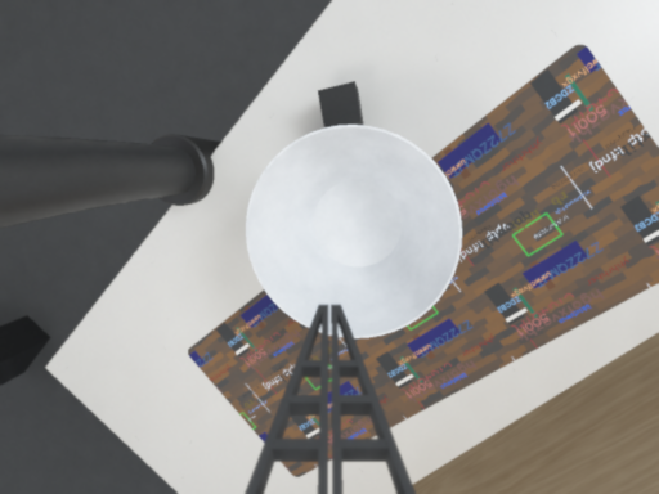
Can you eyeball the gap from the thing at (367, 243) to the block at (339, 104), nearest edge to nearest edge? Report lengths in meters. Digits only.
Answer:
0.031
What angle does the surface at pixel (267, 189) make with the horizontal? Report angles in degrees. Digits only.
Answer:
67
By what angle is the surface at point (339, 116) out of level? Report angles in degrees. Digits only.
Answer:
0
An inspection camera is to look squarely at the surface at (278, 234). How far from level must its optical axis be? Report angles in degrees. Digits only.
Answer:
29
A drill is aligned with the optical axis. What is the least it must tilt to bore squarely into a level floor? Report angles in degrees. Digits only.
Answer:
17
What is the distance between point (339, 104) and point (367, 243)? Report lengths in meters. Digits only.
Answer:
0.163
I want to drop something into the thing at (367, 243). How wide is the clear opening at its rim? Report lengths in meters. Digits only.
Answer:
0.205
